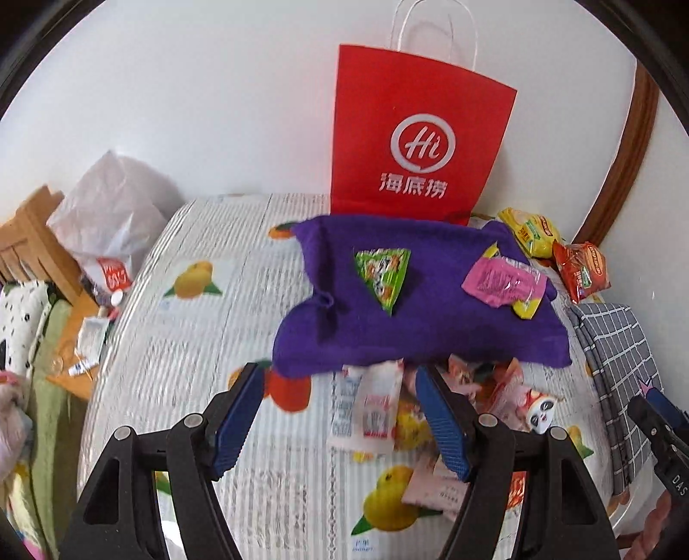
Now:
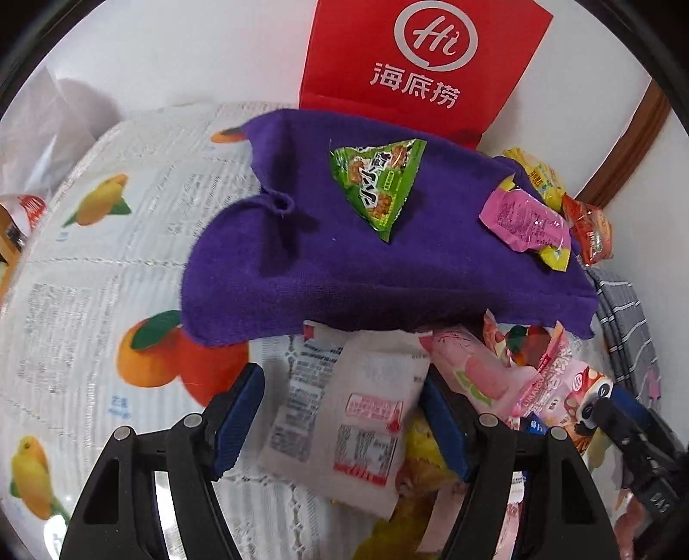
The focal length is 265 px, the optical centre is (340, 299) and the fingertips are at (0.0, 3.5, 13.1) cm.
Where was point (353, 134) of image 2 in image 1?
[369, 236]
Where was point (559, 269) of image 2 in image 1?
[526, 317]
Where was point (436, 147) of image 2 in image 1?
[432, 230]
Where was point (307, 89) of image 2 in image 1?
[335, 195]
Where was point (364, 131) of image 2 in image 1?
[377, 231]
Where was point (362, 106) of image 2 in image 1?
[376, 206]
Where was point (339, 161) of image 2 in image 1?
[360, 263]
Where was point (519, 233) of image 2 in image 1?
[495, 293]
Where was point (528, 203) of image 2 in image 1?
[503, 268]
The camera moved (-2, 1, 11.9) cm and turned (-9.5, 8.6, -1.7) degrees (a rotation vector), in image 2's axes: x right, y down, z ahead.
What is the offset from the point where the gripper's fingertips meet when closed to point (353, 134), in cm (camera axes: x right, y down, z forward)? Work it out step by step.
Match in image 1: (369, 236)
Lens distortion: too large to triangulate
Depth by eye ≈ 22.8 cm
Right of the camera ≈ 1.3 cm
Down from the camera ≈ -16.6 cm
From the fingertips = (right, down, depth) − fingertips = (1.3, -16.6, 22.8) − (0.0, 3.5, 13.1) = (1.3, -20.1, 9.7) cm
Is that point where the fingertips would close? no
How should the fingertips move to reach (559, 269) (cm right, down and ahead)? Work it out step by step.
Match in image 1: (526, 317)
Lens distortion: too large to triangulate
Depth by eye ≈ 19.2 cm
Right of the camera ≈ 21.4 cm
Down from the camera ≈ -3.0 cm
From the fingertips = (right, down, depth) − fingertips = (21.4, -3.0, 19.2) − (0.0, 3.5, 13.1) = (21.4, -6.5, 6.1) cm
Is that point where the fingertips would close? no
